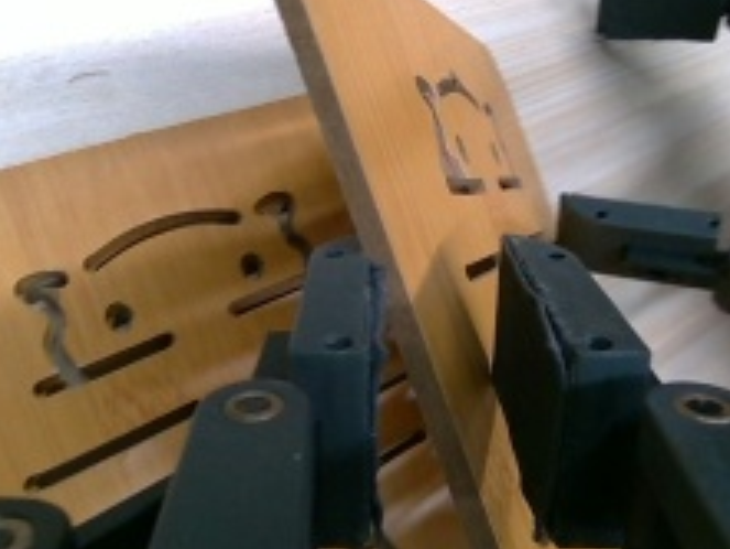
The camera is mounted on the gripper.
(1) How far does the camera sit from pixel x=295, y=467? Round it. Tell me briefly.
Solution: The distance from the camera to pixel x=295, y=467 is 6 centimeters.
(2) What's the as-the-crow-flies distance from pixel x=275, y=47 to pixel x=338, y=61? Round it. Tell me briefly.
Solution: The distance separating pixel x=275, y=47 and pixel x=338, y=61 is roughly 10 centimeters.
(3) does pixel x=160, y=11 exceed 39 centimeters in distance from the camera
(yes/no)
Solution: no
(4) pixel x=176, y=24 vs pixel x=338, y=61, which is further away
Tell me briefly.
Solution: Between pixel x=176, y=24 and pixel x=338, y=61, the one lying at greater depth is pixel x=176, y=24.
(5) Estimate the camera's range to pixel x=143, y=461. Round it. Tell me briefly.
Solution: Looking through the camera, pixel x=143, y=461 is about 14 centimeters away.
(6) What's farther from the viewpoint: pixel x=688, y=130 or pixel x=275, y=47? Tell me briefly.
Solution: Given pixel x=688, y=130 and pixel x=275, y=47, the farther one from the lens is pixel x=688, y=130.
